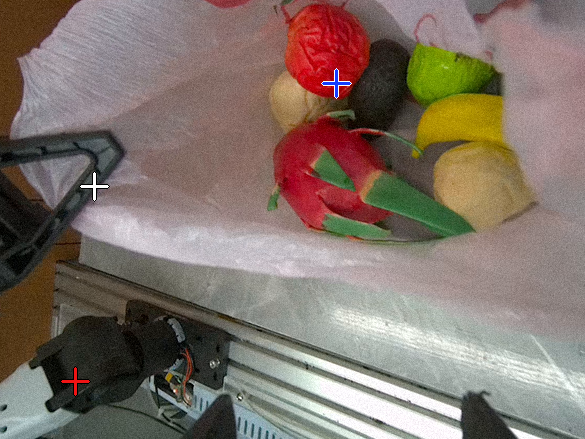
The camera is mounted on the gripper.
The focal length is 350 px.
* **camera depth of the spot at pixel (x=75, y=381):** 0.400 meters
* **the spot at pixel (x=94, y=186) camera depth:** 0.207 meters
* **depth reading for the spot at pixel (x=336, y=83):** 0.271 meters
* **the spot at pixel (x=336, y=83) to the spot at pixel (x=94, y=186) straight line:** 0.174 meters
